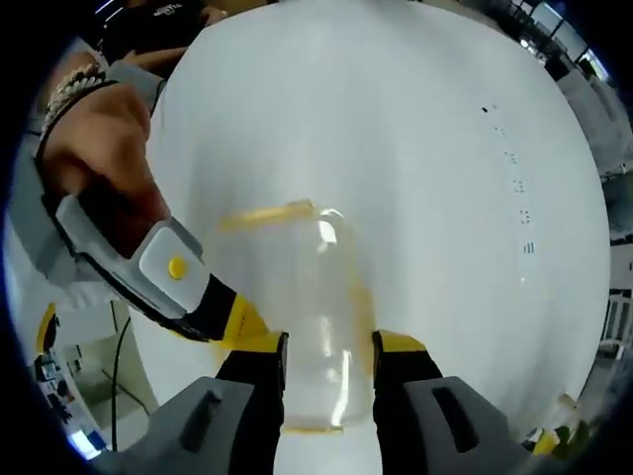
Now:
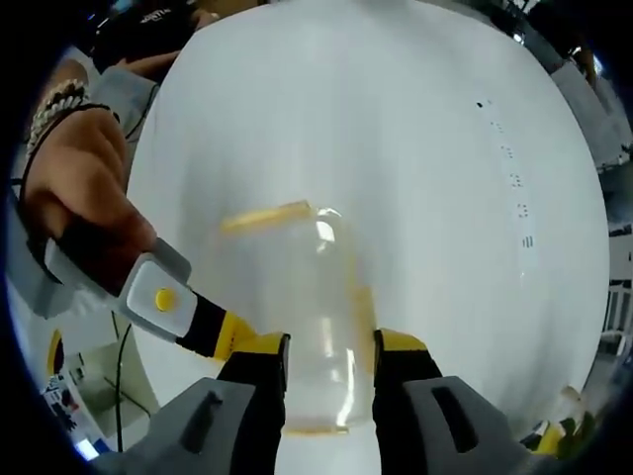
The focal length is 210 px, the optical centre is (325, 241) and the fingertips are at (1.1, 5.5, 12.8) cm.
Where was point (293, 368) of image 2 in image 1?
[291, 367]
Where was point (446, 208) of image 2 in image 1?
[449, 212]
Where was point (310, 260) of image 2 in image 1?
[311, 260]
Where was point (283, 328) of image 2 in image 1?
[283, 326]
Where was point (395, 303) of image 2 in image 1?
[395, 305]
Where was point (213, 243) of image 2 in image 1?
[220, 239]
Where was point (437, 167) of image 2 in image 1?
[442, 172]
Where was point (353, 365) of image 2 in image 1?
[349, 365]
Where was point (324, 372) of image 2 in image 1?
[320, 371]
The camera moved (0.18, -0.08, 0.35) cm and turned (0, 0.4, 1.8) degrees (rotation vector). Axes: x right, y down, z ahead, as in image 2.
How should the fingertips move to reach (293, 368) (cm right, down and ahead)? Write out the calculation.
Match in image 1: (291, 367)
Lens distortion: too large to triangulate
Depth by eye: about 18.7 cm
Right of the camera: about -3.3 cm
Down from the camera: about 13.2 cm
From the fingertips = (right, down, depth) - fingertips = (-3.3, 13.2, 18.7) - (1.1, 5.5, 12.8) = (-4.4, 7.7, 5.9) cm
Between the fingers? no
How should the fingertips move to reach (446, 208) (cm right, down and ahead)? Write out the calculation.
Match in image 1: (449, 212)
Lens distortion: too large to triangulate
Depth by eye: about 19.0 cm
Right of the camera: about 12.6 cm
Down from the camera: about -3.4 cm
From the fingertips = (right, down, depth) - fingertips = (12.6, -3.4, 19.0) - (1.1, 5.5, 12.8) = (11.5, -8.9, 6.2) cm
Between the fingers? no
